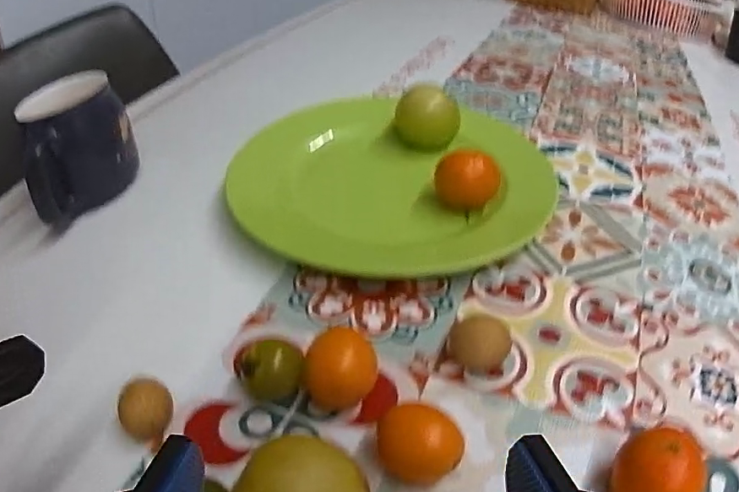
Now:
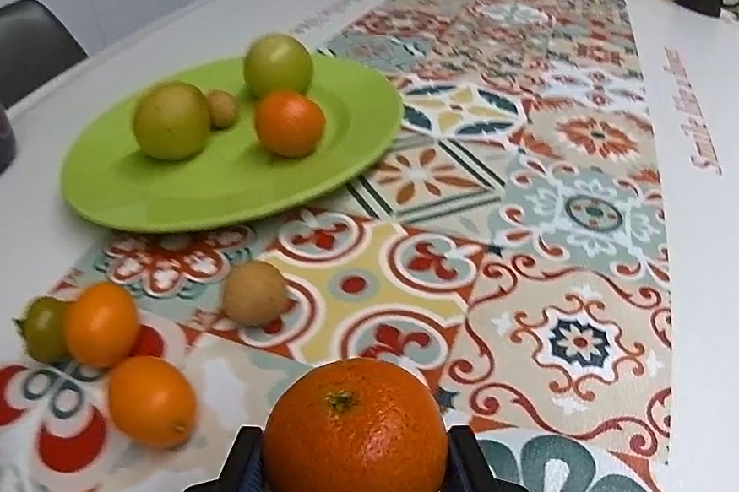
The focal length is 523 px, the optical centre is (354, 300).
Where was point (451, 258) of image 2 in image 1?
[618, 314]
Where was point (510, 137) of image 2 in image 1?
[634, 203]
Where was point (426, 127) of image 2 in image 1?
[565, 187]
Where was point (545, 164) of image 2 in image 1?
[666, 230]
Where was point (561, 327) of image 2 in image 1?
[704, 373]
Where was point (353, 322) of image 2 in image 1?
[558, 368]
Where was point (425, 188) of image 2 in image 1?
[582, 248]
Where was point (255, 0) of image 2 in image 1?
[347, 30]
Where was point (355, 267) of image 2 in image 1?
[546, 319]
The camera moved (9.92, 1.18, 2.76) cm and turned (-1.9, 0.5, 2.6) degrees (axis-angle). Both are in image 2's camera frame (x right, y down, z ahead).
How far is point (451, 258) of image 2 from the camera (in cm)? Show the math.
Same point in image 1: (618, 314)
Lens distortion: too large to triangulate
Depth by eye ≈ 23.7 cm
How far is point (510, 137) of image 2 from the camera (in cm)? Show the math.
Same point in image 1: (634, 203)
Lens distortion: too large to triangulate
Depth by eye ≈ 31.0 cm
